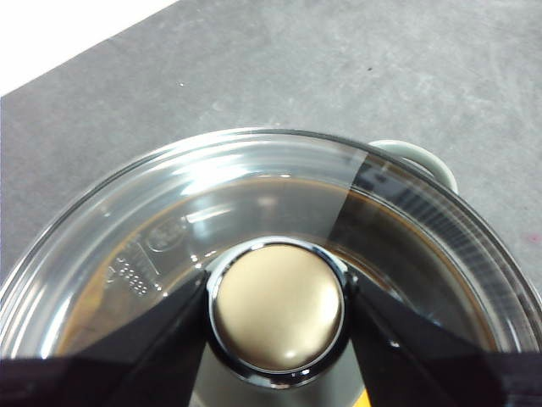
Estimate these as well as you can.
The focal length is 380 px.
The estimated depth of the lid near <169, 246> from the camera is 20 cm.
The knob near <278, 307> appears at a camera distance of 11 cm.
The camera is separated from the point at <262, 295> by 11 cm.
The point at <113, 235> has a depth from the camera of 19 cm.
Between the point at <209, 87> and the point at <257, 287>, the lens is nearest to the point at <257, 287>.
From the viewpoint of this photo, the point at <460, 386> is 7 cm away.
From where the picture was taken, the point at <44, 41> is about 44 cm away.
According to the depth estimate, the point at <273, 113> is 43 cm from the camera.
